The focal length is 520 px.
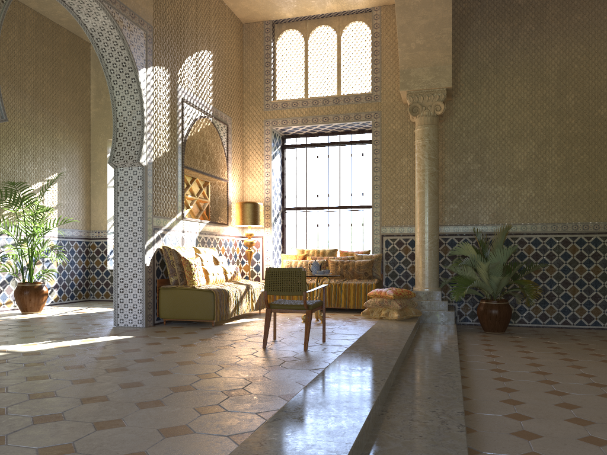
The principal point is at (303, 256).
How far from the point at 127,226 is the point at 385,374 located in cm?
627

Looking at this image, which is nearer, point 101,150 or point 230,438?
point 230,438

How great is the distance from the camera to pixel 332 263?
44.1 feet

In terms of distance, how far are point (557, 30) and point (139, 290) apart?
11430 millimetres

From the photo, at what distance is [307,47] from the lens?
576 inches

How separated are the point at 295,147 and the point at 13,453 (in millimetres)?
12833

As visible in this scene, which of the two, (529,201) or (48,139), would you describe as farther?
(48,139)

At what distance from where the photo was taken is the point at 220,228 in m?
13.4

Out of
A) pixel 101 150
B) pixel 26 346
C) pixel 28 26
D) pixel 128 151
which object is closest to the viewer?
pixel 26 346

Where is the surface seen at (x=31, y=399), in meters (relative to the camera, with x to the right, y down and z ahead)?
(-2.60, 1.37, 5.02)

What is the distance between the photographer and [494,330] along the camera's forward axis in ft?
38.3

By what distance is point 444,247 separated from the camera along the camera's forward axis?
13403 millimetres

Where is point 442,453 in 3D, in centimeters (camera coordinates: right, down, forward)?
(109, 155, 413)

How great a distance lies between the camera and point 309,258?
13.9 metres

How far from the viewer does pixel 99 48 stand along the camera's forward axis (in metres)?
9.67

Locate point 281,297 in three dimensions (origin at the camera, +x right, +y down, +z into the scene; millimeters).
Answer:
(-558, 1027, 13167)

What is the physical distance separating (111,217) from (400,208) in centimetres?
887

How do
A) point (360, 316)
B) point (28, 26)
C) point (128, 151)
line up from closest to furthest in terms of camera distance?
1. point (128, 151)
2. point (360, 316)
3. point (28, 26)

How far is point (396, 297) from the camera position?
11351 millimetres

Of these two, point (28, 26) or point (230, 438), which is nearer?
point (230, 438)

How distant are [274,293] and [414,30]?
760 cm

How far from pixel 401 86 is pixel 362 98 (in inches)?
62.4

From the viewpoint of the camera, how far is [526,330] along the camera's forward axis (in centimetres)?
1238
